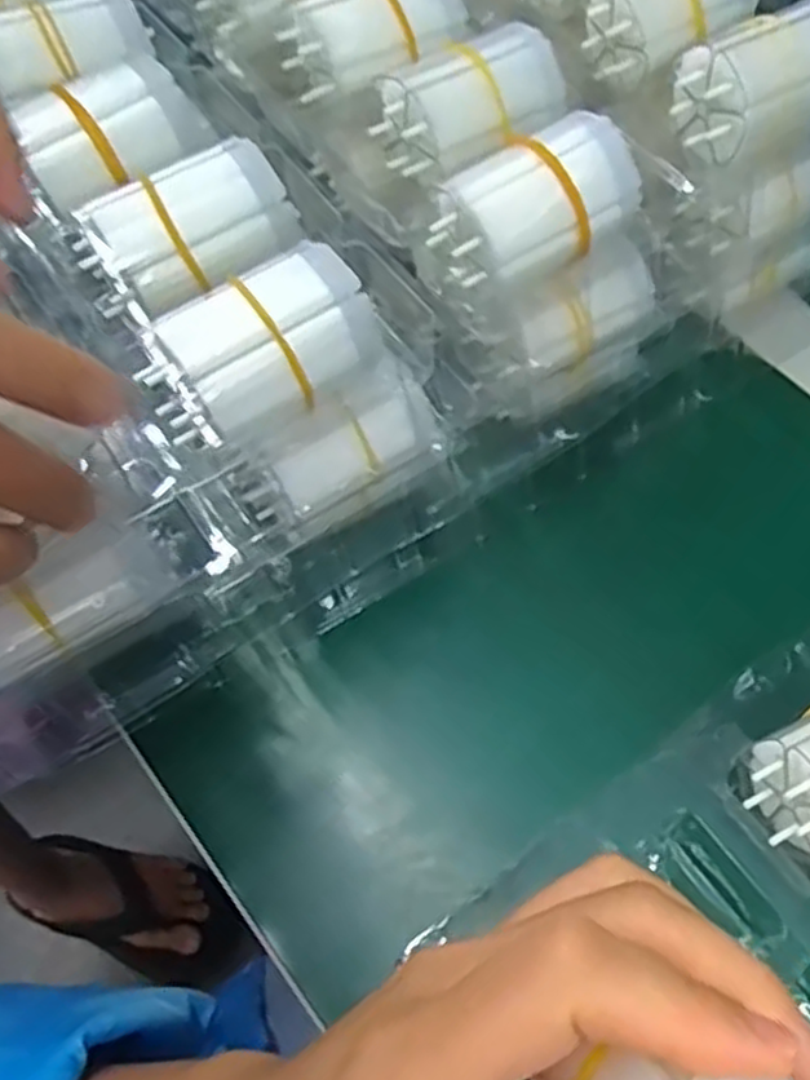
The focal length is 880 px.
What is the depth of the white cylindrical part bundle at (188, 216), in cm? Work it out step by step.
Endpoints: (105, 268), (280, 180)
Actual span ≈ 5.8 cm
Span in the image = √((280 − 105)² + (268 − 180)²) = 196 px
Distance from the camera = focal length × actual span ÷ span in the image = 880 × 5.8 ÷ 196 = 26.0 cm
